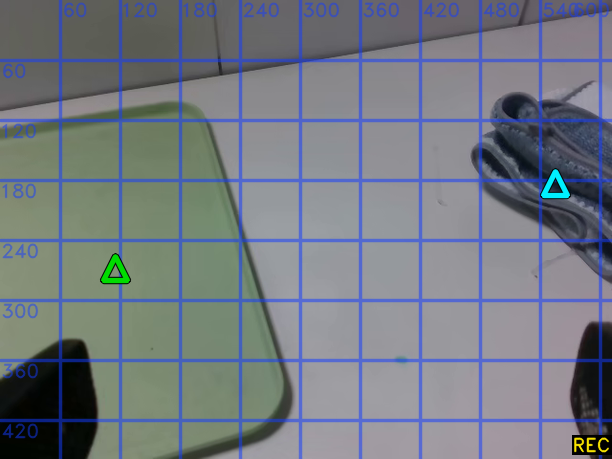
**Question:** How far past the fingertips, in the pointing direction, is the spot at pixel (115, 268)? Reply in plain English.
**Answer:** About 32.8 cm along the axis.

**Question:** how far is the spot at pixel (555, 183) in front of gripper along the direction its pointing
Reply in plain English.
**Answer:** The spot at pixel (555, 183): 37.7 cm.

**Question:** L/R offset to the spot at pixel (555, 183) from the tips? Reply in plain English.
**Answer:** Something like 20.9 cm right.

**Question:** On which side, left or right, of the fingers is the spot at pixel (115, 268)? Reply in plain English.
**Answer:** Left for the spot at pixel (115, 268).

